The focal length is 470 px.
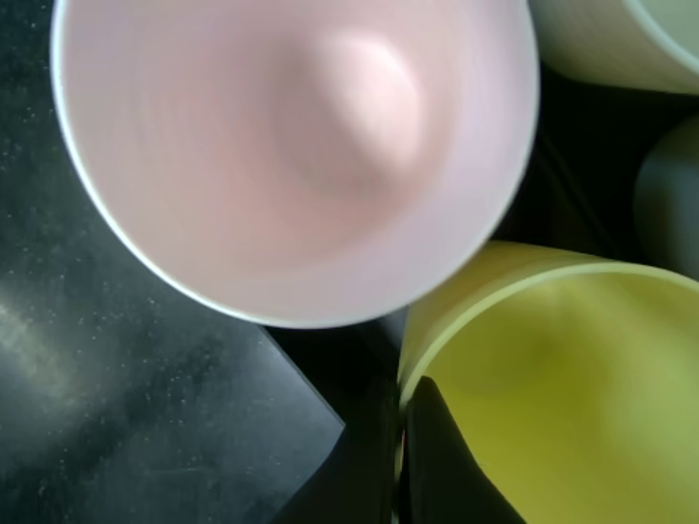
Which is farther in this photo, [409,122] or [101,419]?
[101,419]

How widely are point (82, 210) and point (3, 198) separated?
0.03 meters

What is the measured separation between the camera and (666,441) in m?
0.12

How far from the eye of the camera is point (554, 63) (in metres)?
0.13

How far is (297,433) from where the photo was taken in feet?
0.63

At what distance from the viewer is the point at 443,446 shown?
74mm

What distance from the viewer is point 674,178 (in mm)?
122

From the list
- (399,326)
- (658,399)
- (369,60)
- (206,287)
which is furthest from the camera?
(399,326)

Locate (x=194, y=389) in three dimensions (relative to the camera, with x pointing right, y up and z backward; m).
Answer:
(-0.060, -0.050, -0.188)

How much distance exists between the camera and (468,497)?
2.48 inches

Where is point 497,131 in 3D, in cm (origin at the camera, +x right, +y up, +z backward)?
(2.7, 2.4, -8.4)

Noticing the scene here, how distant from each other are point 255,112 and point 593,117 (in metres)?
0.11

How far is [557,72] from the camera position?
0.14m

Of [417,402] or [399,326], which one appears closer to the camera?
[417,402]

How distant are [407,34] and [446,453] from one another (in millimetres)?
116

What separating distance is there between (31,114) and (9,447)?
135 mm

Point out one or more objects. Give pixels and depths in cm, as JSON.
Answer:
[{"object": "yellow cup", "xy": [605, 379], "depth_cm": 14.0}, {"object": "pink cup", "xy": [291, 146], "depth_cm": 14.7}]

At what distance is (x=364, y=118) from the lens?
150 millimetres
